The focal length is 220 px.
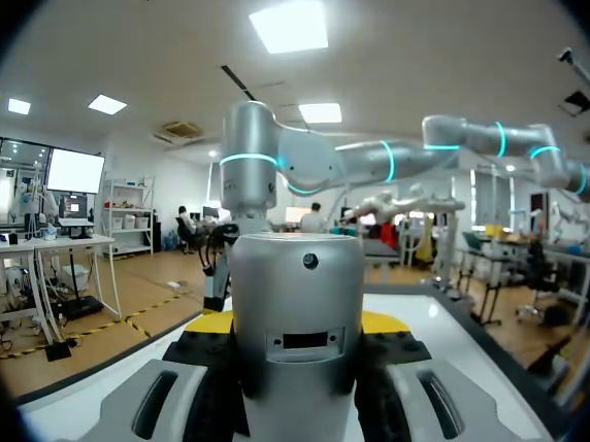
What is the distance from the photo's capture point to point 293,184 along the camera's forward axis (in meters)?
0.415

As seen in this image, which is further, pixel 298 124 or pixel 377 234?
pixel 377 234

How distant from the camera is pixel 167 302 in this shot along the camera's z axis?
1984 mm

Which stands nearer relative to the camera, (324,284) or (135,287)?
(324,284)

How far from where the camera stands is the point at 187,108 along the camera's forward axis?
111.05 inches

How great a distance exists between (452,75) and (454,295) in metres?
2.360

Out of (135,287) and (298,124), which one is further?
(298,124)

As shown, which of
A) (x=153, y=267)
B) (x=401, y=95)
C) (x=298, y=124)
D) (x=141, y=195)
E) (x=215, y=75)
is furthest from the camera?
(x=141, y=195)

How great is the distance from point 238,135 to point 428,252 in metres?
4.291

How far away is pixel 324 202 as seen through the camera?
16.742 ft

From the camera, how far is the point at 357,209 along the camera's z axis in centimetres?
173.5

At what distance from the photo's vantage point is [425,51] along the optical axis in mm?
1339

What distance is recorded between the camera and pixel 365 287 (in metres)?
0.702

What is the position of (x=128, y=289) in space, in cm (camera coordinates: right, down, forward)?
(-207.2, 84.7, 203.6)

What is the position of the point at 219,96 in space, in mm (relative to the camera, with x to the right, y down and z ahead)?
(-1077, -1746, 2579)

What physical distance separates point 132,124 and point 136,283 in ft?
9.671

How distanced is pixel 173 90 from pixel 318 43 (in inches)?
78.71

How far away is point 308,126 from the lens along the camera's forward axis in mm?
3669

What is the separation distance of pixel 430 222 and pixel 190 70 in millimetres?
4665

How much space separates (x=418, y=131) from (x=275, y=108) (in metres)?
2.519

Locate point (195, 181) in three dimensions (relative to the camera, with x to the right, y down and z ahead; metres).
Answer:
(-2.738, -1.068, 5.507)

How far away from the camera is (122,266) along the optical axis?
9.173 ft

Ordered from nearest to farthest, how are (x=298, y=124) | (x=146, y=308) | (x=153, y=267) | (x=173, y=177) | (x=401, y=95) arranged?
(x=146, y=308)
(x=401, y=95)
(x=153, y=267)
(x=298, y=124)
(x=173, y=177)
